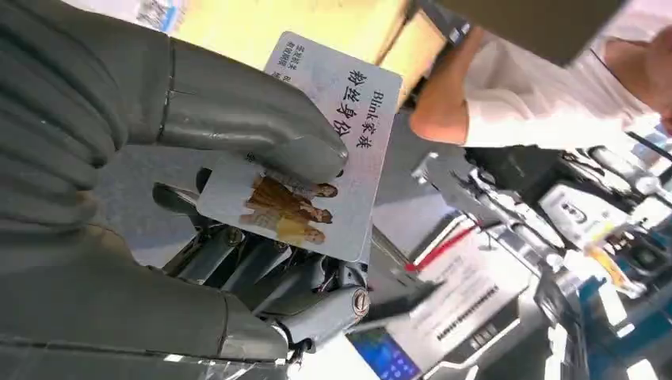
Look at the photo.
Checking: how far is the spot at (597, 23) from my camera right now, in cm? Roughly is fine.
About 27 cm

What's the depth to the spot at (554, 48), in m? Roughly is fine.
About 0.30 m

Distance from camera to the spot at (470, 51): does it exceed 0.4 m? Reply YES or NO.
YES

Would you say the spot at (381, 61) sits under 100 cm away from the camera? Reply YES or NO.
YES

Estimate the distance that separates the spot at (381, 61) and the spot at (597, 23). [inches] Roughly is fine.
About 13 in

